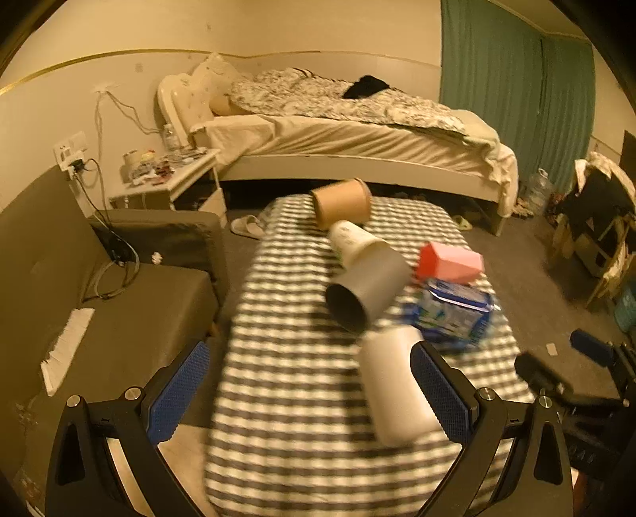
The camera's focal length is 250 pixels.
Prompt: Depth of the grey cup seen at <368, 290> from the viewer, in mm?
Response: 254 mm.

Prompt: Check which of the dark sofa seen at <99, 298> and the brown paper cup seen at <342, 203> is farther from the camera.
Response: The dark sofa.

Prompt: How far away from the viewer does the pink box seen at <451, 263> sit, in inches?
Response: 11.7 in.

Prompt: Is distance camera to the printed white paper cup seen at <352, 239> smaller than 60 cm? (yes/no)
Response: Yes.

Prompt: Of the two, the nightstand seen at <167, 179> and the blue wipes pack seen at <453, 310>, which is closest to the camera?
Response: The blue wipes pack.

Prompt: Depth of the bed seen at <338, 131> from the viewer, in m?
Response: 1.080 m.

